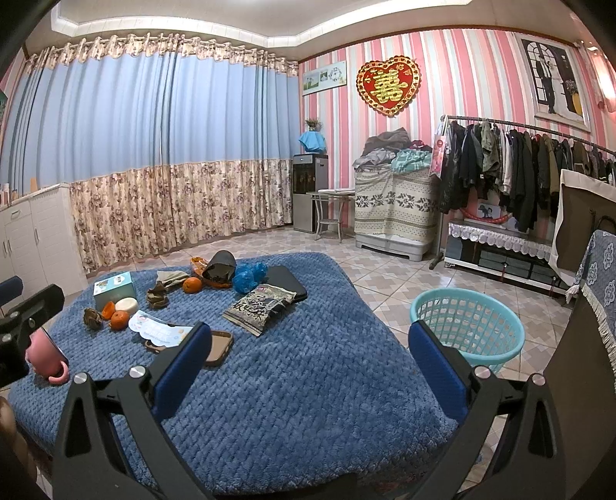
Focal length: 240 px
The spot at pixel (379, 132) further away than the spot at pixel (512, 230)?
yes

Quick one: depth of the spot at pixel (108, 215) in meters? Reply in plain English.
The depth of the spot at pixel (108, 215) is 1.72 metres.

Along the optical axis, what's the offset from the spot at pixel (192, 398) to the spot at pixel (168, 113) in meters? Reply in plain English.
The front-to-back separation from the spot at pixel (192, 398) back to the spot at pixel (168, 113) is 1.67 metres.

